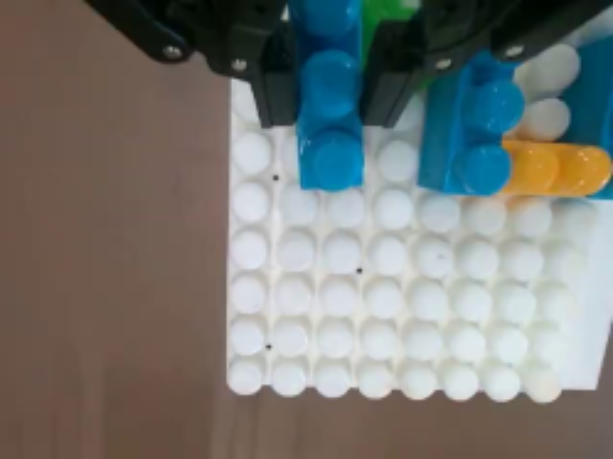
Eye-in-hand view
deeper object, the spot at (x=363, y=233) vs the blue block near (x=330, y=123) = The spot at (x=363, y=233)
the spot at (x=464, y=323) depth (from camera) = 26 cm
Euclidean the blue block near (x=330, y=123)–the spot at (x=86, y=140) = 21 cm
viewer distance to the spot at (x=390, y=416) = 31 cm
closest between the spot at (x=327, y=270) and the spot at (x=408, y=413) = The spot at (x=327, y=270)
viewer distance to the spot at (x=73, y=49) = 25 cm
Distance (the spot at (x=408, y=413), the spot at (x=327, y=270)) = 16 cm
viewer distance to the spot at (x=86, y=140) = 26 cm
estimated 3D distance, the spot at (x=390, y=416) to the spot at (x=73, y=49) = 37 cm
